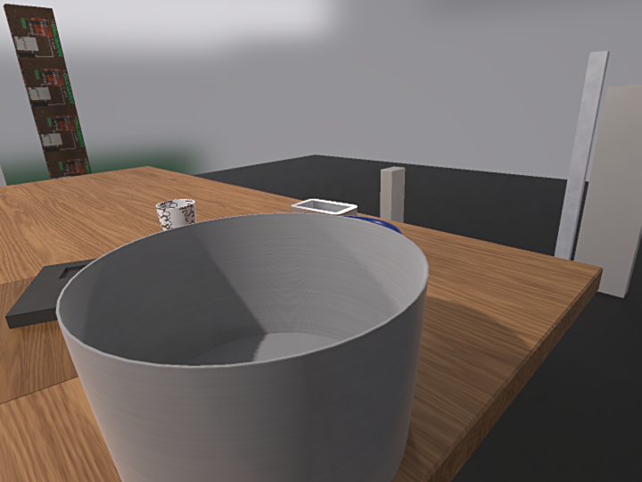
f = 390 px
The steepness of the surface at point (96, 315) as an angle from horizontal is 87°.
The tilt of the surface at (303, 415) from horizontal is 87°.
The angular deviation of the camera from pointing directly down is 70°.
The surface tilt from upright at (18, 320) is 0°.
